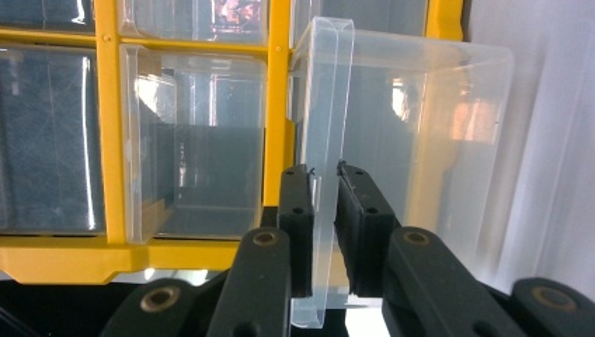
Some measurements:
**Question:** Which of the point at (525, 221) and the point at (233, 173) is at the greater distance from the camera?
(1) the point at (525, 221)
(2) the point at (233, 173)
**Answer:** 2

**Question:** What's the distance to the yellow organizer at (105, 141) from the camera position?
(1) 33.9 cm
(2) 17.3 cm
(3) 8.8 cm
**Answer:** 2

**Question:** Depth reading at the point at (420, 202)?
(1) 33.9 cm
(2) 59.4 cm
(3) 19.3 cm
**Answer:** 3

